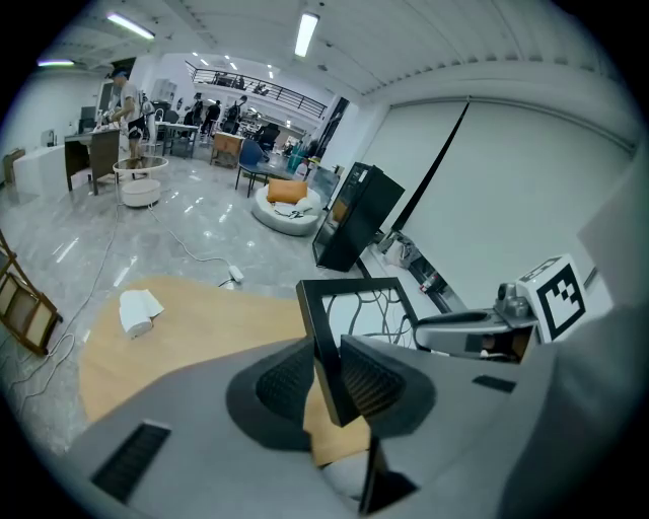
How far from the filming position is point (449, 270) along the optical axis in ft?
3.693

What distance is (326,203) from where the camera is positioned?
296.4 cm

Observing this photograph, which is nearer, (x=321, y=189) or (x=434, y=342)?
(x=434, y=342)

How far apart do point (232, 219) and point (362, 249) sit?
1.440 metres

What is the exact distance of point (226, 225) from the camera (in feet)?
4.607

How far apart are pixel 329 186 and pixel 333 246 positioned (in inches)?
75.28

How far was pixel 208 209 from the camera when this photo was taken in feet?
4.824

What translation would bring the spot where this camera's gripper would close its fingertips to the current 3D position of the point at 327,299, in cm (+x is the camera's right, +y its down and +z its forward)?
(-0.5, -2.0, 1.4)

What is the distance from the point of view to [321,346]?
0.107 metres

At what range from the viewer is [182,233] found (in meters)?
1.054

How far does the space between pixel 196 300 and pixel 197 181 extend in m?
2.546

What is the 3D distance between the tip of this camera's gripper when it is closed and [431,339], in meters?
0.107

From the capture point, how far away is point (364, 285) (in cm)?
15.7

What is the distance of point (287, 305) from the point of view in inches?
20.35

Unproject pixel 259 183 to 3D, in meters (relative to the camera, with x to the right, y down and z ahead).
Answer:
(-1.291, -1.538, 2.789)

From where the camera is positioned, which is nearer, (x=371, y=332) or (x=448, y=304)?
(x=371, y=332)

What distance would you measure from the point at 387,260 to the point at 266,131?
15.845 feet

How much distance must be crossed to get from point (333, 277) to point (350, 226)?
0.530m

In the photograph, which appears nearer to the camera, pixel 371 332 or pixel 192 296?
pixel 371 332

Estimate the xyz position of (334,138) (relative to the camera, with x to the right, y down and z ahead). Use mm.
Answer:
(327, -3567, 3799)

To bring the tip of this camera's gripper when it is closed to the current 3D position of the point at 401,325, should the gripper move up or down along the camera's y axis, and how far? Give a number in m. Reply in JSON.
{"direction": "down", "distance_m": 0.023}

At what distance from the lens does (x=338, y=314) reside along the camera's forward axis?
123mm

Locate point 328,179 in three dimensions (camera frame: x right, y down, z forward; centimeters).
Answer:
(9.7, -153.2, 273.7)

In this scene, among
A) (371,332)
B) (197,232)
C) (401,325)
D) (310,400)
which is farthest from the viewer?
(197,232)

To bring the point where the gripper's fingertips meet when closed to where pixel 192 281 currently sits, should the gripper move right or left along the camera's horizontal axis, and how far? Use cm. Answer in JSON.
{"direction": "left", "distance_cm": 43.2}

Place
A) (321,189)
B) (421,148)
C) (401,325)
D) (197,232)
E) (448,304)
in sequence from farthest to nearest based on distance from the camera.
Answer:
1. (321,189)
2. (421,148)
3. (448,304)
4. (197,232)
5. (401,325)

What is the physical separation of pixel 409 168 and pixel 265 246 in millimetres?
1987
